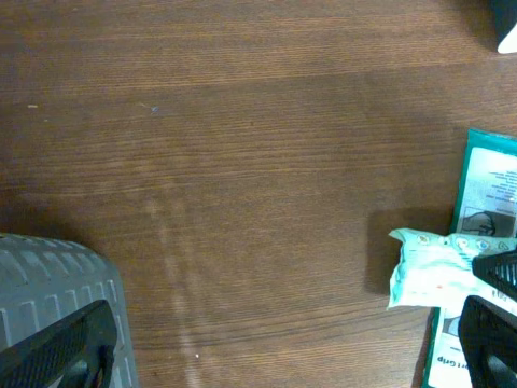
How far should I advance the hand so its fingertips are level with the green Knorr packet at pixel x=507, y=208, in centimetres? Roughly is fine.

Approximately 24 centimetres

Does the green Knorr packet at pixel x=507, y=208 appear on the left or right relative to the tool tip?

Right

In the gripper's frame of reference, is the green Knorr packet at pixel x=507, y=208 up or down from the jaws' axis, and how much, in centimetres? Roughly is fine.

10 centimetres down

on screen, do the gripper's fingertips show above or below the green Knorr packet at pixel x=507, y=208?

Below

